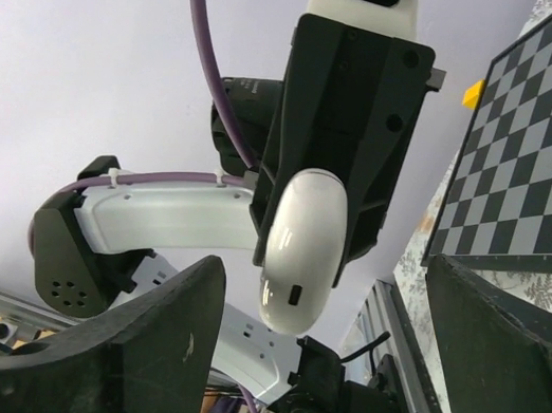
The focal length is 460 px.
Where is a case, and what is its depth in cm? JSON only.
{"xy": [304, 240], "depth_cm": 14.3}
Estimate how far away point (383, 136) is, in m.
0.20
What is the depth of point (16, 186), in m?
0.75
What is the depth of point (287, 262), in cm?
14.5
